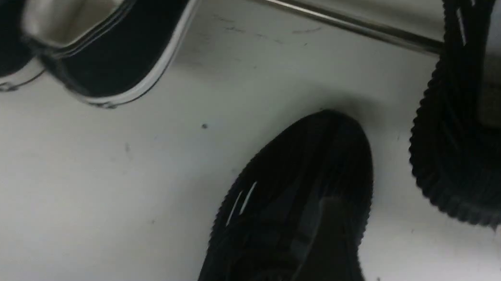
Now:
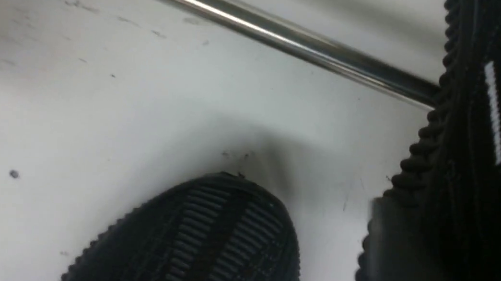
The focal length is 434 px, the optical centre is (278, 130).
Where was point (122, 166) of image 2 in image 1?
[263, 119]
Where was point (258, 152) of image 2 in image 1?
[343, 108]
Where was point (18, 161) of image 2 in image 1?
[206, 118]
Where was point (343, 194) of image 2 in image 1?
[400, 133]
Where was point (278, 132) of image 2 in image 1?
[354, 95]
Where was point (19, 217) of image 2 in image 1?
[209, 148]
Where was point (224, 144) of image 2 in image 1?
[321, 104]
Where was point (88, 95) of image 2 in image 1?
[242, 79]
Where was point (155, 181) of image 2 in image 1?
[282, 127]
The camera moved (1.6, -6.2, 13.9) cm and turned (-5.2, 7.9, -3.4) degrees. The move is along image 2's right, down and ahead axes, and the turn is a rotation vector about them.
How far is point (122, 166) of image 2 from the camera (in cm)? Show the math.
In image 1: (263, 119)
Lens distortion: small
With the camera's turn undone = (263, 119) rotated by (5.2, -7.9, 3.4) degrees = (204, 76)
Shift in y = 76 - 166 = -90 px
Pixels from centre = 76 - 130 = -54 px
Depth = (focal length · move down - pixels from centre · move ahead) / shift = (434 · (-6.2) - (-54) · 13.9) / (-90) = (-2690.8 - (-750.6)) / (-90) = -1940.2 / (-90) = 21.6 cm
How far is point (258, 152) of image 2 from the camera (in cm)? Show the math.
In image 1: (343, 108)
Lens distortion: small
With the camera's turn undone = (343, 108) rotated by (5.2, -7.9, 3.4) degrees = (285, 71)
Shift in y = 71 - 152 = -81 px
Pixels from centre = 71 - 130 = -59 px
Depth = (focal length · move down - pixels from centre · move ahead) / shift = (434 · (-6.2) - (-59) · 13.9) / (-81) = (-2690.8 - (-820.1)) / (-81) = -1870.7 / (-81) = 23.1 cm
